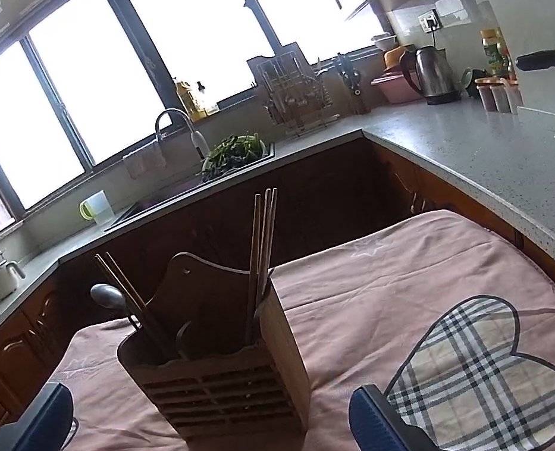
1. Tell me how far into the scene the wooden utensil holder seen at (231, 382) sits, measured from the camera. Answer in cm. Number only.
29
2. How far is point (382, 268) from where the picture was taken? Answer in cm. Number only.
52
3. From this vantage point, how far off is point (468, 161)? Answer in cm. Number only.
63
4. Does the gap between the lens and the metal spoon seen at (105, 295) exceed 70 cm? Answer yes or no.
no
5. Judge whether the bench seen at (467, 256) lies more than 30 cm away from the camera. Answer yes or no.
yes
